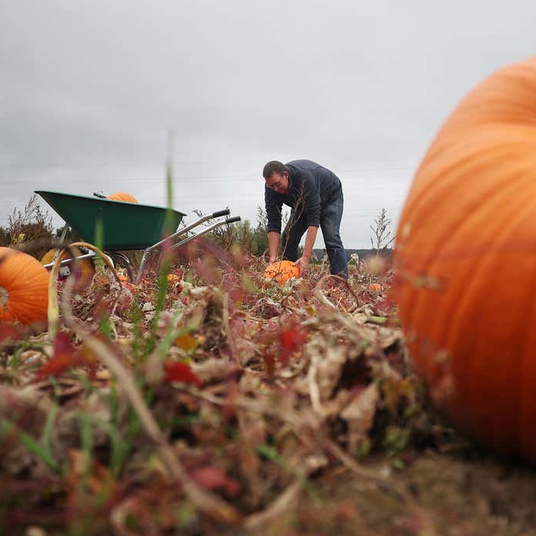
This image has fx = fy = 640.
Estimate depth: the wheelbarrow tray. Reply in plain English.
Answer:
Its depth is about 4.03 meters.
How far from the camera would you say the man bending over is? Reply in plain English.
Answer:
About 4.75 meters from the camera.
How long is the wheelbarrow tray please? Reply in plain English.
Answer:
It's about 0.89 meters long.
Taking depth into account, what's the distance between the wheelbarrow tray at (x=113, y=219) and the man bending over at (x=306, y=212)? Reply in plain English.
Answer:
About 1.38 meters apart.
